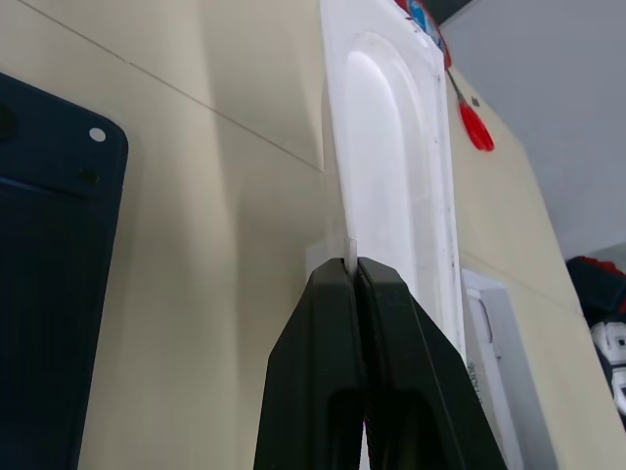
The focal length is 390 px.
Measured from the camera, the spot at pixel (400, 83) is 0.158 meters away.
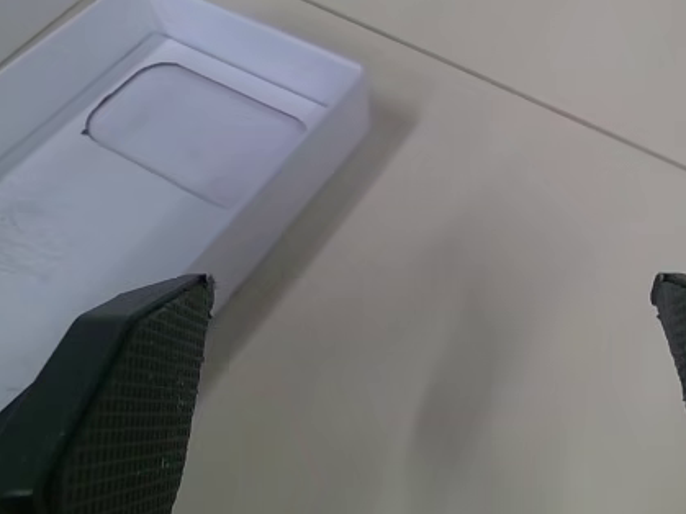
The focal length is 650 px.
Measured from the camera, the lid located at (108, 171) is 0.220 meters away.
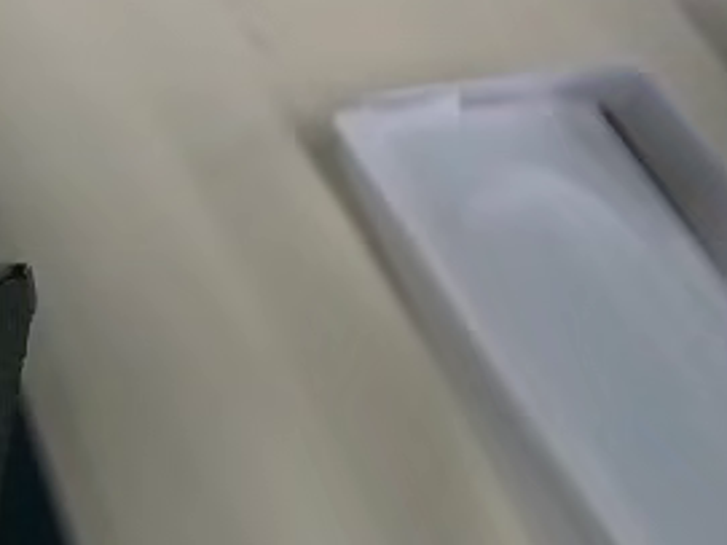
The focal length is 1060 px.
Measured from the camera, the spot at pixel (384, 387) is 0.226 meters away.
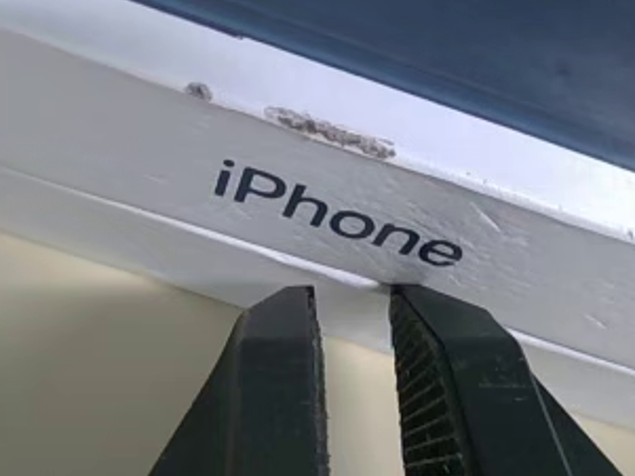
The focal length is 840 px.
Measured from the camera, the white box located at (237, 281) is 0.111 meters away.
